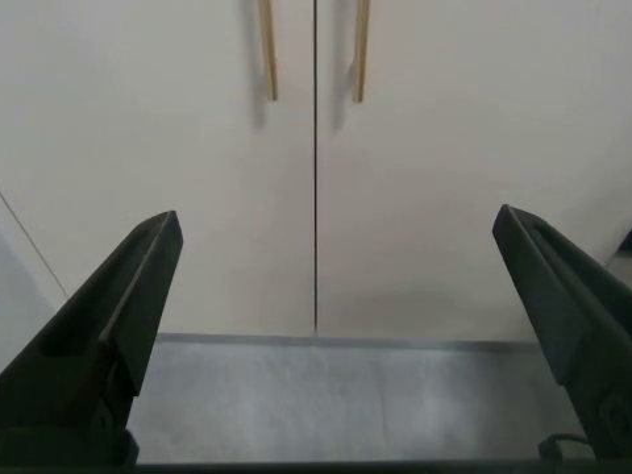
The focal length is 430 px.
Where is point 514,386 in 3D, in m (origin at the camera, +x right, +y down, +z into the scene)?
(0.356, 0.269, 0.775)

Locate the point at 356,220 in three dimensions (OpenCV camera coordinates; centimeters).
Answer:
(4.8, -2.0, 52.0)

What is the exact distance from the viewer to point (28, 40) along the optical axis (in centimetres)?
37.1

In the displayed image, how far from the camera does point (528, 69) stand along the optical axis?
394 mm

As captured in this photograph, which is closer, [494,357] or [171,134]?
[171,134]

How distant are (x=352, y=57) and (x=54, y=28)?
0.258m

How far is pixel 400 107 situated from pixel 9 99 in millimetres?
379

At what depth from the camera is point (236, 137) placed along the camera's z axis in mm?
440

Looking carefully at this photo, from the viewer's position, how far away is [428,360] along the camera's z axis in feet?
2.647

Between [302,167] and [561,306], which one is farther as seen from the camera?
[302,167]

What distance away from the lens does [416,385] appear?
77.7cm

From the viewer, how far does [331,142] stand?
44.5 cm

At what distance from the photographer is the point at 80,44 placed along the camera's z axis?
1.224ft

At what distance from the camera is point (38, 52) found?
378 millimetres

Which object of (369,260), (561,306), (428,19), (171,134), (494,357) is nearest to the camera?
(561,306)

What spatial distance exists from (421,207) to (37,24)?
16.37 inches

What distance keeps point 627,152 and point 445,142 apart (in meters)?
0.198

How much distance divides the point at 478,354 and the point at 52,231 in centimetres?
73.6

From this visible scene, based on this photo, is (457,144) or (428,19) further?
(457,144)

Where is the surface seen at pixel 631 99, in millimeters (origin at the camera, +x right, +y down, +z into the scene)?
(303, -132, 417)

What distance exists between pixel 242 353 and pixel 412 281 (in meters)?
0.377

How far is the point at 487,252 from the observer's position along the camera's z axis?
56.4 cm

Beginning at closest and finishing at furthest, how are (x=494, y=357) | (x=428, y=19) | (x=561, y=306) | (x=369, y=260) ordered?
(x=561, y=306), (x=428, y=19), (x=369, y=260), (x=494, y=357)
